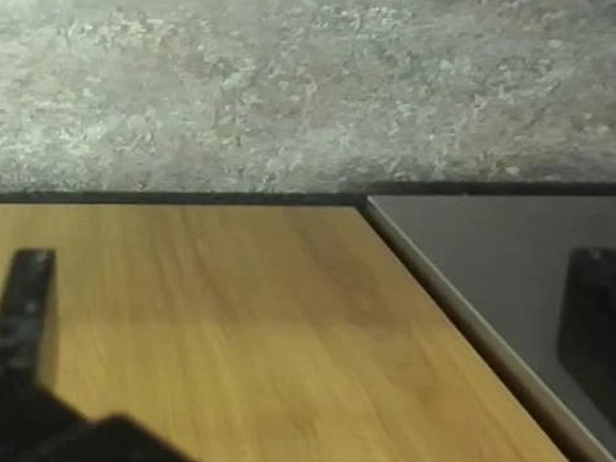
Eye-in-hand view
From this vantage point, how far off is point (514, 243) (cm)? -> Around 109.2 centimeters.
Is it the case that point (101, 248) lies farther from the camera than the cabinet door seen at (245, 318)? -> yep
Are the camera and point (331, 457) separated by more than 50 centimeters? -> yep
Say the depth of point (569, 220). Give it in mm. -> It's roughly 1188 millimeters from the lens.
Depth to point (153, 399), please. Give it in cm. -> The depth is 73.1 centimeters.
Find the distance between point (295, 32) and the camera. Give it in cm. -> Close to 127.5 centimeters.
